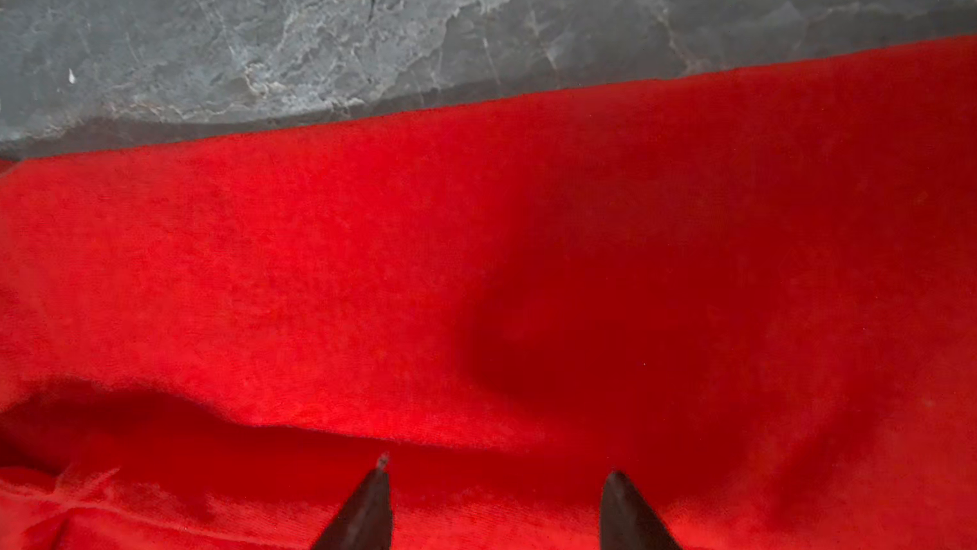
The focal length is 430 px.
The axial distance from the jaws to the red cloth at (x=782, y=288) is 22 millimeters.
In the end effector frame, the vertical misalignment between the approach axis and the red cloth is 34 millimeters up.
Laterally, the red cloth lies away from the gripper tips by 67 millimeters right.
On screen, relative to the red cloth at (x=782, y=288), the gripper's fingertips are lower.
